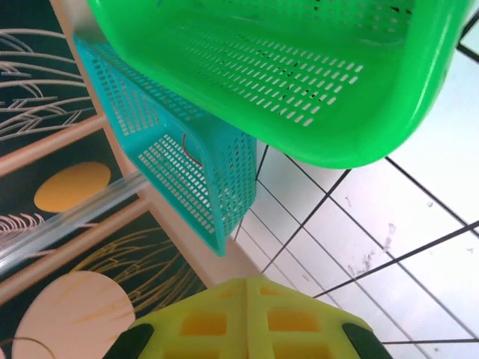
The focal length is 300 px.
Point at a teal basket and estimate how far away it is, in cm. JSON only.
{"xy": [183, 173], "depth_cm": 57.1}
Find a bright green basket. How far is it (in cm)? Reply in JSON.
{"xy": [330, 80], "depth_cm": 20.6}
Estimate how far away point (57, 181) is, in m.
0.67
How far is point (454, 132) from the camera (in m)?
0.20
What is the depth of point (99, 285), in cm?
72.0
